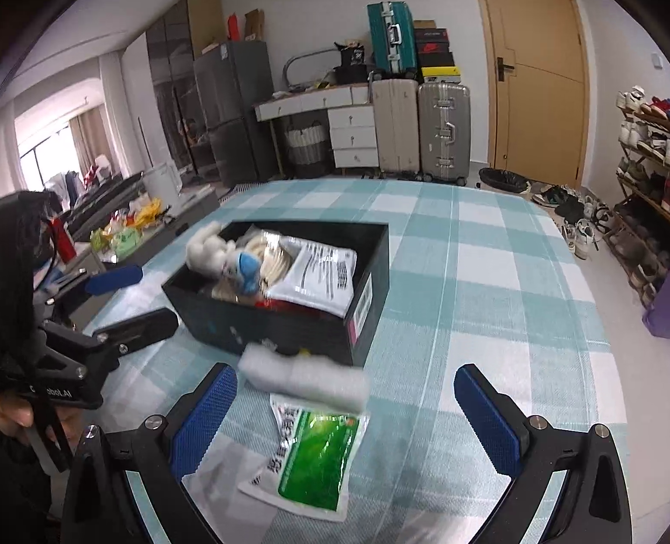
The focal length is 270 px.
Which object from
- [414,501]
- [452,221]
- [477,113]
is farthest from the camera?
[477,113]

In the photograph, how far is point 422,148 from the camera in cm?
161.4

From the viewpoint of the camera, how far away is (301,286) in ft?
0.587

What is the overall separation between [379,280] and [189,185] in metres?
3.419

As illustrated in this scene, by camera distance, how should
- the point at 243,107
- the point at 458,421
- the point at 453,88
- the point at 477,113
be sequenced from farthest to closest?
1. the point at 243,107
2. the point at 477,113
3. the point at 453,88
4. the point at 458,421

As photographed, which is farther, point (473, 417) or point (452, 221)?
point (452, 221)

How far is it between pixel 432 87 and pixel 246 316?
180.2 cm

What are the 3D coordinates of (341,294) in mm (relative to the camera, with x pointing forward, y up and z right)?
(187, -16, 5)

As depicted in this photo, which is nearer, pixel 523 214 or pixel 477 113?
pixel 523 214

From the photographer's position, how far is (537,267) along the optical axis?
260 millimetres

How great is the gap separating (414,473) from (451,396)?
0.064 metres

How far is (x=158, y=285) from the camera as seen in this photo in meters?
0.345

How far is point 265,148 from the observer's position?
2170 millimetres

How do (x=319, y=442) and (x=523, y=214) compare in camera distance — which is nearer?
(x=319, y=442)

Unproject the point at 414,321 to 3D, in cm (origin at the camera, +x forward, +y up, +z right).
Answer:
(22.8, -4.4, 7.2)

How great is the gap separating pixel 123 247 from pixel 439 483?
1054 mm

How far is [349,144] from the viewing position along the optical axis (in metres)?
1.807

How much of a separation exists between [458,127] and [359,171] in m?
0.831

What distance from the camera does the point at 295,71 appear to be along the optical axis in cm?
185.2

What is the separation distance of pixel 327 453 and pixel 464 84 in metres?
2.355

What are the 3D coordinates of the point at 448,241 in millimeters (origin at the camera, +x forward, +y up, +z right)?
(324, 42, 148)

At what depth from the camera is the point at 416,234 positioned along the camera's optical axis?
348 millimetres

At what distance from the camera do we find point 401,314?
0.237 m
